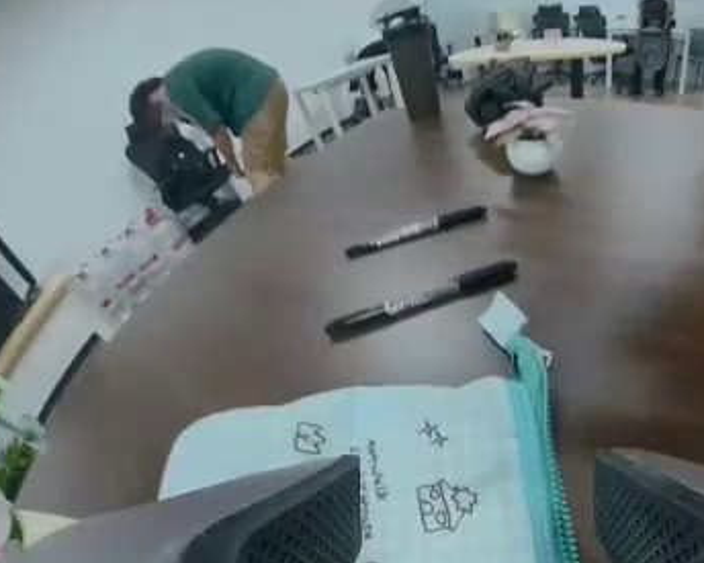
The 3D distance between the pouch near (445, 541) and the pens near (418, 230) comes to 24.6 cm.
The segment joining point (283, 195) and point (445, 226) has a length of 31.3 cm.
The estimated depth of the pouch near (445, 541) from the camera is 11.0 cm.
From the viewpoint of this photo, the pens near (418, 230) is 28.8 cm away.
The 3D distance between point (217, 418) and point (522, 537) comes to 21.7 cm.
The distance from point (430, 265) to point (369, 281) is 5.4 cm.
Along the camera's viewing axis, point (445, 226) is 28.3 cm out.
